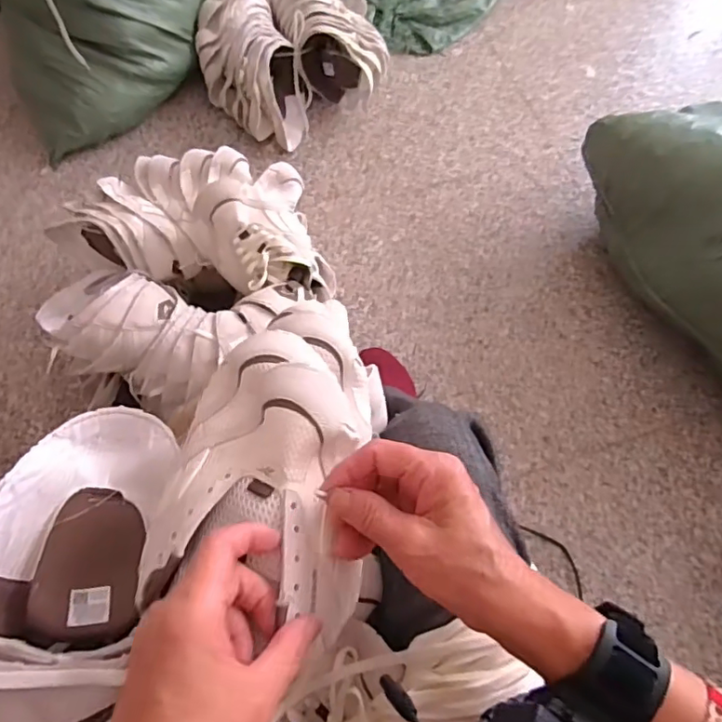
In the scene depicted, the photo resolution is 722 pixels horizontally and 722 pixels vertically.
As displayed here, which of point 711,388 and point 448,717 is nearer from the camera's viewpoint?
point 448,717

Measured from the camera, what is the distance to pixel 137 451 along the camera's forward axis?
46.5 cm

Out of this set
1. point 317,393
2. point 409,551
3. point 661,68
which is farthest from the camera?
point 661,68

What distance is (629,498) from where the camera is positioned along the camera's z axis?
0.906m

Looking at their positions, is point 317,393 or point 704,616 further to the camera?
point 704,616

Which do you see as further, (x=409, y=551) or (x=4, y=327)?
(x=4, y=327)

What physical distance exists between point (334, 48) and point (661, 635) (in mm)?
1217

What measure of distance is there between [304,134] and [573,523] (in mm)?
933

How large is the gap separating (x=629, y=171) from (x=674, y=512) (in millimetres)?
555

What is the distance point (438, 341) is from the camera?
1009 mm

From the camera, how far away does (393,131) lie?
3.898ft

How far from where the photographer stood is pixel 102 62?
3.405ft

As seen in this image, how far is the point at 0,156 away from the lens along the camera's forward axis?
3.742ft

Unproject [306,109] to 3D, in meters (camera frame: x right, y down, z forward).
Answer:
(-0.123, -0.567, 1.216)

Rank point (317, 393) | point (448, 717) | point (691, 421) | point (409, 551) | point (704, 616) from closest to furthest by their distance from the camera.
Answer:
point (409, 551)
point (317, 393)
point (448, 717)
point (704, 616)
point (691, 421)

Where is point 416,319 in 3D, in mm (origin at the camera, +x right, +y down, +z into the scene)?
(102, -79, 1021)

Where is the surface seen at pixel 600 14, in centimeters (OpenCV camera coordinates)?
(61.2, -88.9, 138.9)

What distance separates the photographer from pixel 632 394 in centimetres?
97.7

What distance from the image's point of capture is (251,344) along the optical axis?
40.3 centimetres

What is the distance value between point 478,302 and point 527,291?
9.8 centimetres

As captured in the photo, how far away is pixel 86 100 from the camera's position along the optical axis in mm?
1066

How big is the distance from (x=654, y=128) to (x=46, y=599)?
998 millimetres

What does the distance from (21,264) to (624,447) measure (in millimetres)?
1148
